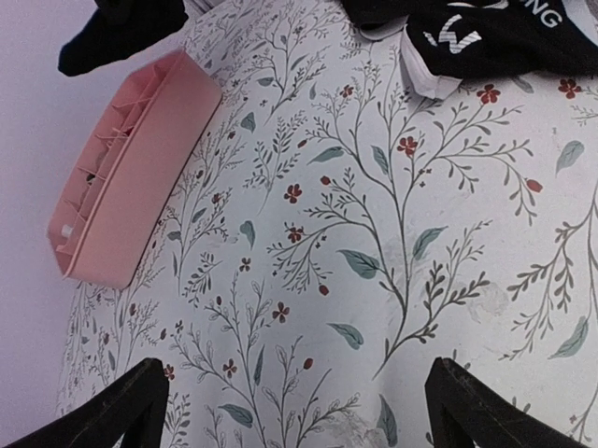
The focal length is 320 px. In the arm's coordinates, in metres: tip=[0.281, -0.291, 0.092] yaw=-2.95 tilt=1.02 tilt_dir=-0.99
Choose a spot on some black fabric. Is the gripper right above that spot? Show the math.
Black fabric: at (103, 44)
Going straight down, the gripper lands at: (382, 371)
Error right in the image ~ -0.117 m
Error up in the image ~ 0.200 m
Image right, in the arm's axes = (cos(yaw), sin(yaw)) = (cos(-2.95), sin(-2.95)) = (-0.982, -0.190)
Image up, in the arm's axes = (-sin(yaw), cos(yaw)) = (0.190, -0.982)
Move = error right * image right + error up * image up = -0.117 * (-0.982, -0.190) + 0.200 * (0.190, -0.982) = (0.153, -0.174) m
Target = tip + move = (0.281, -0.291) + (0.153, -0.174) = (0.434, -0.465) m
Length of the move = sqrt(0.153**2 + (-0.174)**2) = 0.232 m
Lined up (within 0.02 m)? 0.232 >= 0.02, so no
